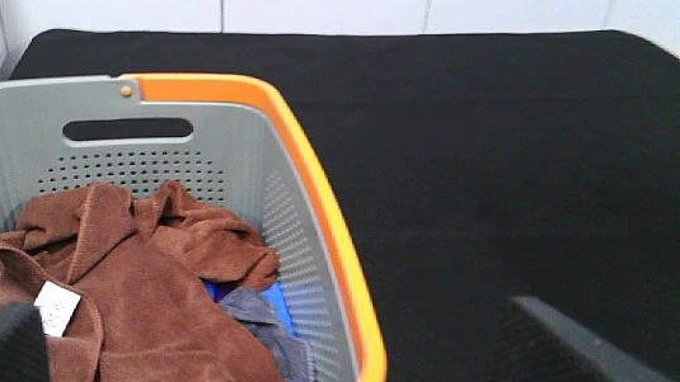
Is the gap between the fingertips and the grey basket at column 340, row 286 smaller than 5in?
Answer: no
